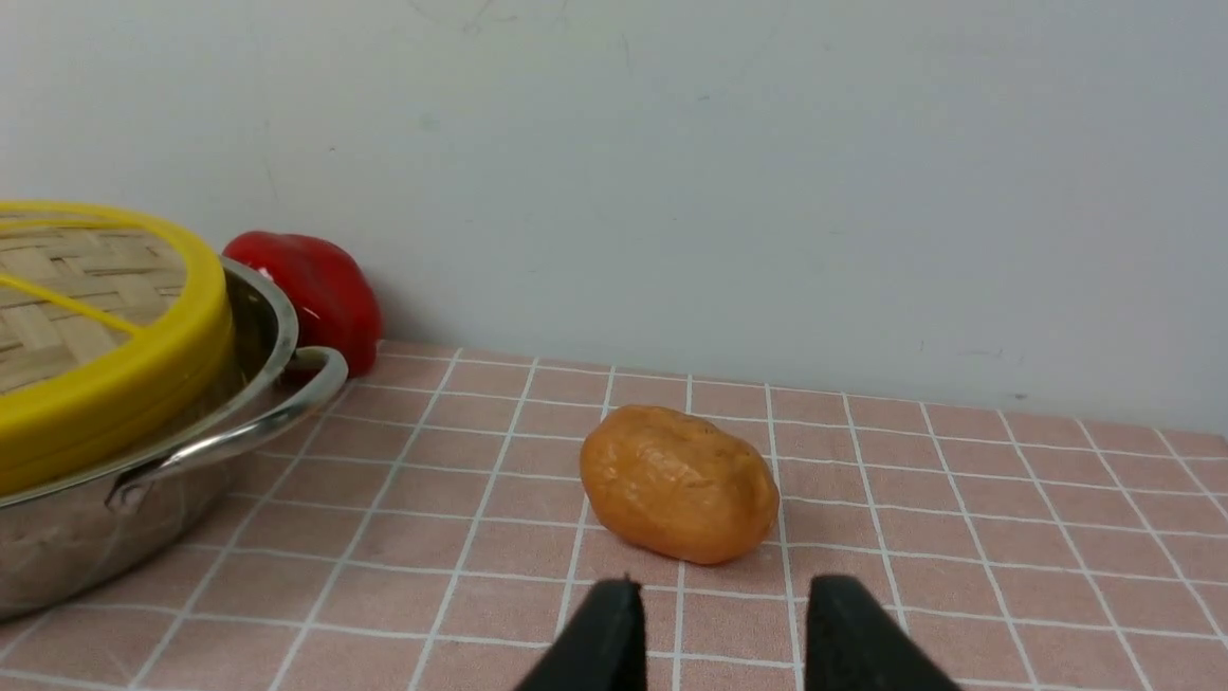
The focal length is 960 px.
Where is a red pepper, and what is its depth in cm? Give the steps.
Pixel: (303, 262)
Opposite edges: (267, 231), (375, 358)
Size in the image = √((375 − 267)² + (358 − 231)²) = 167 px
True size ≈ 9.1 cm
Depth = focal length × true size ÷ size in the image = 960 × 9.1 ÷ 167 = 52.3 cm
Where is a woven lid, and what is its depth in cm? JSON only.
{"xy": [114, 347], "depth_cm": 37.0}
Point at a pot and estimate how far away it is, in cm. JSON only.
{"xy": [96, 520], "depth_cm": 34.5}
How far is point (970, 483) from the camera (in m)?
0.512
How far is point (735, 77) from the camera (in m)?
0.529
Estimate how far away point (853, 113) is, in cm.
53.3
